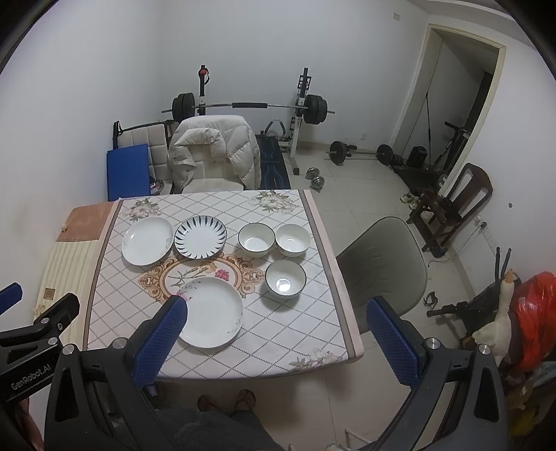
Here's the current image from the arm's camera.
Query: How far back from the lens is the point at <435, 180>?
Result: Roughly 2.48 m
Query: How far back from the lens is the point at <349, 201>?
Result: Roughly 2.05 m
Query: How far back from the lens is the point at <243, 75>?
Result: Roughly 1.74 m
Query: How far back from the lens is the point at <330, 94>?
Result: Roughly 2.02 m
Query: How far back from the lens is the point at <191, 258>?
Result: Roughly 0.66 m
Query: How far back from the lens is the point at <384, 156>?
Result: Roughly 2.59 m
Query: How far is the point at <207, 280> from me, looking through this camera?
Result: Roughly 0.63 m
